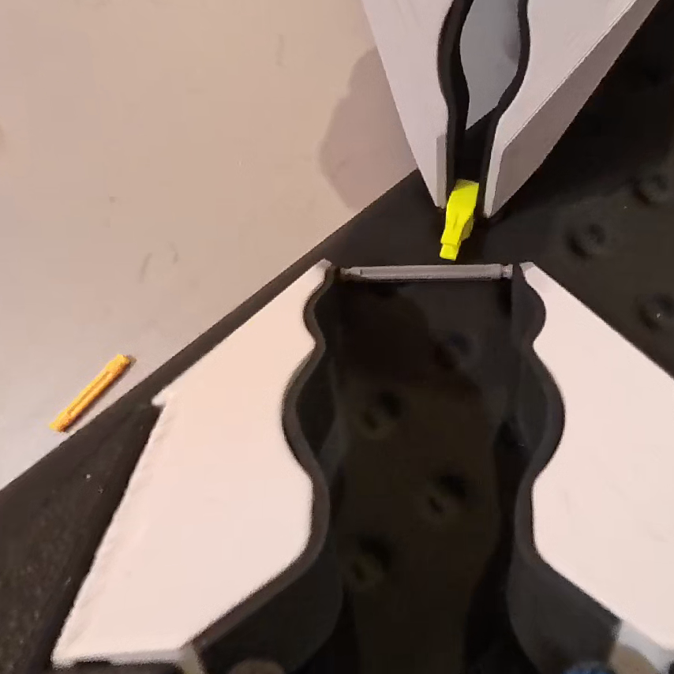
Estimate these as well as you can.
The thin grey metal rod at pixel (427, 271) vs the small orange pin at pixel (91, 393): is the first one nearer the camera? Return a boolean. true
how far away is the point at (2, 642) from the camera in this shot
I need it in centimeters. about 6.8 centimeters
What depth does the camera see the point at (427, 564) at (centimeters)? about 13.5 centimeters
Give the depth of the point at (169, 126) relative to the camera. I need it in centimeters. about 20.8 centimeters
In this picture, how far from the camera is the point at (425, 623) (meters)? about 0.132 meters
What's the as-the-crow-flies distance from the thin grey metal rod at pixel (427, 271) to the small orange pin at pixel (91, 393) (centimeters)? about 9.8 centimeters
